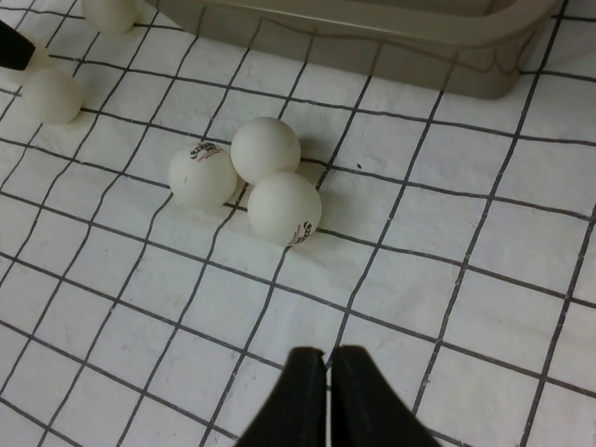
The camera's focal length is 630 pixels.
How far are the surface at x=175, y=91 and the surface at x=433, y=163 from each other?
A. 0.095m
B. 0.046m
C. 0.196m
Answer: C. 0.196m
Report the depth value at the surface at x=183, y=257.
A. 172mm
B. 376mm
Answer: B. 376mm
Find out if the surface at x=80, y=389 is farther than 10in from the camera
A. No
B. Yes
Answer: B. Yes
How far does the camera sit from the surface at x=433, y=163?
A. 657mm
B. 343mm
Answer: B. 343mm
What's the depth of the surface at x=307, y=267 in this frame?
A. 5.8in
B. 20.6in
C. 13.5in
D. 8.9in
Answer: C. 13.5in
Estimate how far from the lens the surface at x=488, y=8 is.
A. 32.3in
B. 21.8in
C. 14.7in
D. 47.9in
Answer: C. 14.7in
